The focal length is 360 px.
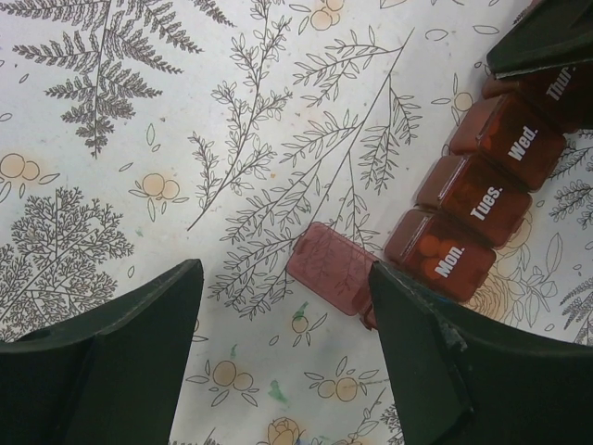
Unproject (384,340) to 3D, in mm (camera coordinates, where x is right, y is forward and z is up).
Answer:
(34, 128, -41)

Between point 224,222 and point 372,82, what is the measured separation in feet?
0.307

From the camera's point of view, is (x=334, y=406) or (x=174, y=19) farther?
(x=334, y=406)

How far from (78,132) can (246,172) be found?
0.074 m

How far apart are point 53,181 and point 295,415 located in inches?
6.17

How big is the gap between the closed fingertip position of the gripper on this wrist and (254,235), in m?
0.028

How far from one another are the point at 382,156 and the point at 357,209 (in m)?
0.027

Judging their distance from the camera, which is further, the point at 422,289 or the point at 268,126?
the point at 268,126

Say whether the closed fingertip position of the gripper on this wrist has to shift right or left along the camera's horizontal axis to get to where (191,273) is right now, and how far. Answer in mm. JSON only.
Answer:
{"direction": "left", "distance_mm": 35}

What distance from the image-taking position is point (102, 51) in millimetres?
154

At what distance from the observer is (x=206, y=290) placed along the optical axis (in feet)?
0.553

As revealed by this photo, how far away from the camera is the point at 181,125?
0.525 feet

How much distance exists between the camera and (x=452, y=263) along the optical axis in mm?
153

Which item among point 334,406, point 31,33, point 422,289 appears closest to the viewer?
point 422,289

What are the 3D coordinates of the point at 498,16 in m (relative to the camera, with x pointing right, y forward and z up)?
(0.098, 0.169, 0.099)

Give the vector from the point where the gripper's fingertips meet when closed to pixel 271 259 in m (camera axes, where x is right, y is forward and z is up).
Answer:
(-0.007, 0.021, 0.002)

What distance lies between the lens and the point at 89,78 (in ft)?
0.507

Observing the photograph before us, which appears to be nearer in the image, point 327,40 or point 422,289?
point 422,289

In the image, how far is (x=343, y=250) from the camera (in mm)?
166

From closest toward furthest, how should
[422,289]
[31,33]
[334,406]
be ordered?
1. [422,289]
2. [31,33]
3. [334,406]

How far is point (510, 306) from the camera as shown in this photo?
18.5 centimetres

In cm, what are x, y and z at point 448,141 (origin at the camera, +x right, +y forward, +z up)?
(7.6, 17.3, 4.0)

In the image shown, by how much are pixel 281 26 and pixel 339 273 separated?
11.3cm

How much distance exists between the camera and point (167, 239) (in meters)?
0.164

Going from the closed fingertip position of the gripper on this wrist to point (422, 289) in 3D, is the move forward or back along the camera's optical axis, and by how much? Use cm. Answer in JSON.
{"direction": "back", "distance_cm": 4.1}

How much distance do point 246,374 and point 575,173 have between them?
192 millimetres

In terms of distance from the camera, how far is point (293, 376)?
177 mm
